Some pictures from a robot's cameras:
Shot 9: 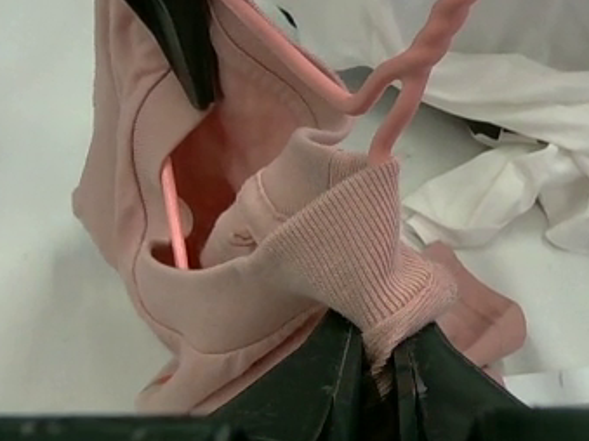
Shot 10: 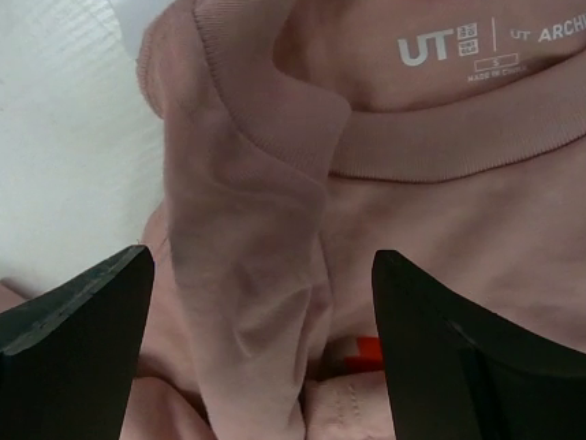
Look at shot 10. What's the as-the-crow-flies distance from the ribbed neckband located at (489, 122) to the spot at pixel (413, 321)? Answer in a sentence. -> distance from the ribbed neckband located at (489, 122) to the spot at pixel (413, 321) is roughly 7.2 cm
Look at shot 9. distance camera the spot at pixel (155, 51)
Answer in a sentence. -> As far as I can tell, the spot at pixel (155, 51) is 24.9 cm from the camera.
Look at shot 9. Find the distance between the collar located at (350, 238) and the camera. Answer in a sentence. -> The collar located at (350, 238) lies at roughly 11.9 cm from the camera.
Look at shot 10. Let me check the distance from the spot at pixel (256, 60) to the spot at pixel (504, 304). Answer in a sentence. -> The spot at pixel (504, 304) lies at a distance from the spot at pixel (256, 60) of about 11.4 cm.
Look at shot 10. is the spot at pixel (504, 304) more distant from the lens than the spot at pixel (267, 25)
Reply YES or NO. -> YES
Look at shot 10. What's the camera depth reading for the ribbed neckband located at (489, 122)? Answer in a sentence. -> Measured from the camera, the ribbed neckband located at (489, 122) is 15.1 cm away.
